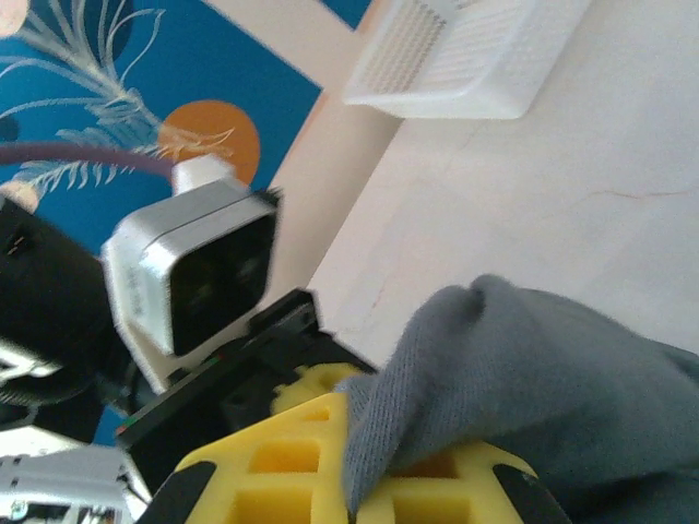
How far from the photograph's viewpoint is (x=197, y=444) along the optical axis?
5.49 inches

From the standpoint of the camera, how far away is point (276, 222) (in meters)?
0.137

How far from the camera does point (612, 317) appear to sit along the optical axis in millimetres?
331

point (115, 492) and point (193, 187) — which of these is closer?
point (193, 187)

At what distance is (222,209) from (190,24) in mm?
621

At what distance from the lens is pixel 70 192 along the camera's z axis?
0.619m

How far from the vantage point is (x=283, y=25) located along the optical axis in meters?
0.668

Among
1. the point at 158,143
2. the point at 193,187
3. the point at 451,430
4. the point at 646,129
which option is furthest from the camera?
the point at 158,143

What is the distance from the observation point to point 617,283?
338 mm

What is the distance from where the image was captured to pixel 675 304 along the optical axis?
30.0cm

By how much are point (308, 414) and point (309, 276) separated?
73.1 cm

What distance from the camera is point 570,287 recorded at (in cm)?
36.7

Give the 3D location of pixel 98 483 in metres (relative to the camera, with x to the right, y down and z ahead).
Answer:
(-0.240, 0.214, 0.410)

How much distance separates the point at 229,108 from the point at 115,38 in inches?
6.83

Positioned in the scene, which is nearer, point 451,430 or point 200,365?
point 451,430

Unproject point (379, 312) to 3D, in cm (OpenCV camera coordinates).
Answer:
(4.2, 6.6, 56.1)

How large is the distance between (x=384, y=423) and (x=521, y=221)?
418mm
